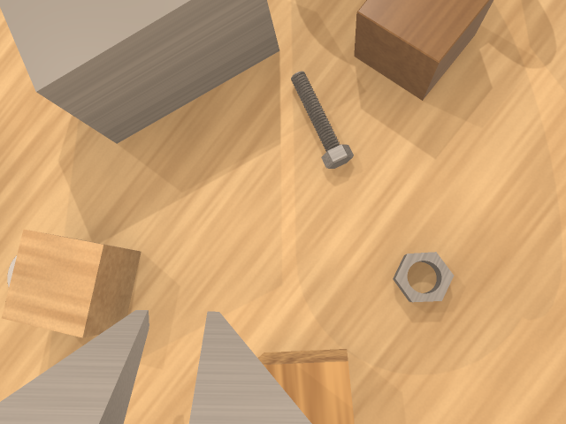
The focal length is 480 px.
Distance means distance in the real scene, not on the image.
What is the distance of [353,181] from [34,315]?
0.392 feet

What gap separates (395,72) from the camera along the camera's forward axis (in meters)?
0.174

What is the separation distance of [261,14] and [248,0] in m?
0.011

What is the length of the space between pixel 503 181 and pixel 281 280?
8.5 cm

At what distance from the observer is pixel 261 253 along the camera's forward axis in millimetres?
177

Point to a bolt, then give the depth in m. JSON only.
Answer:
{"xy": [321, 124], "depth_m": 0.175}

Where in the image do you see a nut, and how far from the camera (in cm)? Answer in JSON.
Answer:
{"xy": [439, 270], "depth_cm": 16.2}

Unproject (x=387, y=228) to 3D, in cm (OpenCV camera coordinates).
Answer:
(3.7, 0.6, 17.3)

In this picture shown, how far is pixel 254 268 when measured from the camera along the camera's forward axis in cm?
17.7

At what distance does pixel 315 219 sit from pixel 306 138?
0.103 feet

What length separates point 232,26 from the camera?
15.8 centimetres

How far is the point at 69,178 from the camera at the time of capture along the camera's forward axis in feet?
0.627

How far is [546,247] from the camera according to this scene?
167mm

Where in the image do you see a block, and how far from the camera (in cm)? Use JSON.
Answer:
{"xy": [416, 38], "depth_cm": 15.1}

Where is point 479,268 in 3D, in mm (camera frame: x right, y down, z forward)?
(67, 19, 168)

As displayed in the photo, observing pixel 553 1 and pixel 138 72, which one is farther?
pixel 553 1

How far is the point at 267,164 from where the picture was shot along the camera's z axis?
7.18 inches

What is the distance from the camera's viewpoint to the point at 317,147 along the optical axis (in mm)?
181
